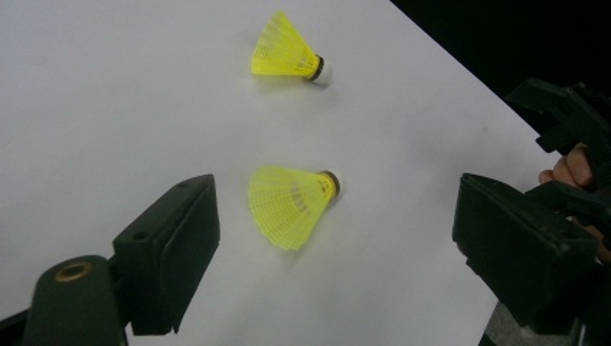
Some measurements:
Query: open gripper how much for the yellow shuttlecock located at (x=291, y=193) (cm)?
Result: 5.7 cm, roughly.
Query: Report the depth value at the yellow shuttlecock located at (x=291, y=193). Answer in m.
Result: Its depth is about 0.238 m.
